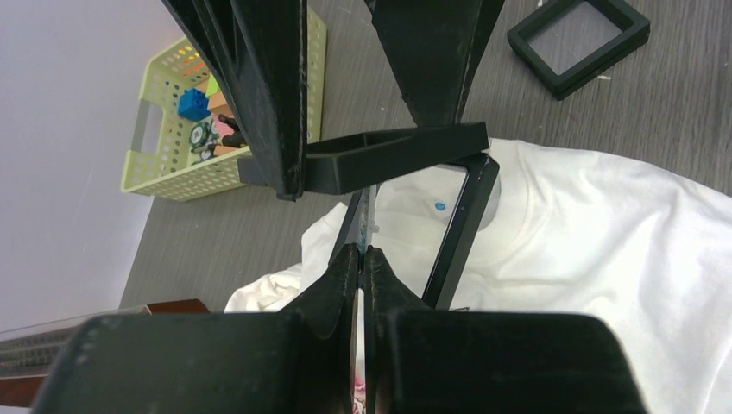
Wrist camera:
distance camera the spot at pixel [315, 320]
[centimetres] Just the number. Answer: 7.5
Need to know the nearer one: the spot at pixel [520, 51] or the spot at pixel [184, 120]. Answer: spot at pixel [520, 51]
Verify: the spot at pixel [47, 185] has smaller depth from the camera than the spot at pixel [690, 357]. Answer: No
